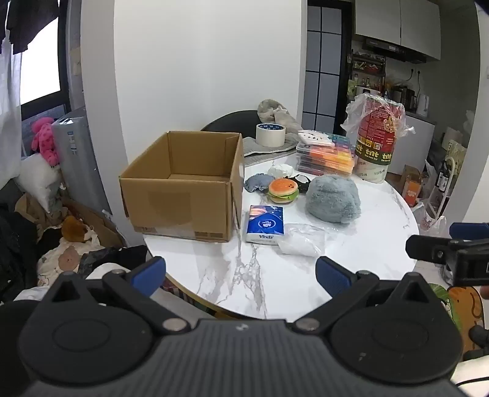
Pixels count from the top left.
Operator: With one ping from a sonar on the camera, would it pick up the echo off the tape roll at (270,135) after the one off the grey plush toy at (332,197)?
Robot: yes
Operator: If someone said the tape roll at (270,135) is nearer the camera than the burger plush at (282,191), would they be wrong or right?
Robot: wrong
